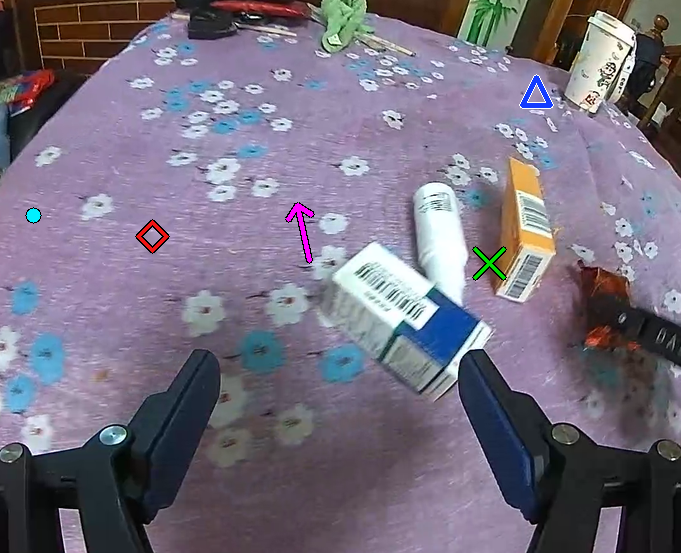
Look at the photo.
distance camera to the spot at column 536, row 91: 53.7 centimetres
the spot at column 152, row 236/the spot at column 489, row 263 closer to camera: the spot at column 152, row 236
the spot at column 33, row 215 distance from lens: 20.3 centimetres
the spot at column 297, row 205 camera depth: 25.6 centimetres
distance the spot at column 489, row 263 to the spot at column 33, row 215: 31.9 centimetres
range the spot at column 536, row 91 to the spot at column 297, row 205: 52.2 centimetres
